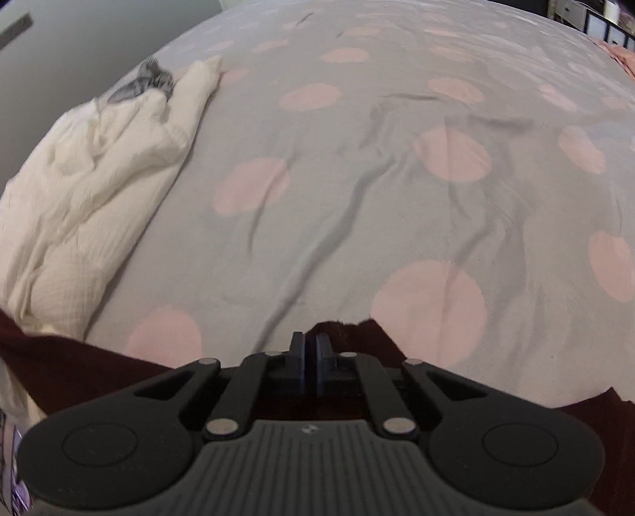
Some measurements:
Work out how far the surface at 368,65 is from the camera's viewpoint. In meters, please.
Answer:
0.352m
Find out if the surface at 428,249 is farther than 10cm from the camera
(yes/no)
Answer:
yes
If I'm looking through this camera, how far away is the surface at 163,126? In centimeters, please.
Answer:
27.0cm
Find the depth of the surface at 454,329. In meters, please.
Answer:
0.162m
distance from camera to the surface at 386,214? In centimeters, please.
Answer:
21.1cm
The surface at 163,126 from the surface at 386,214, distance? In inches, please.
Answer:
9.7in
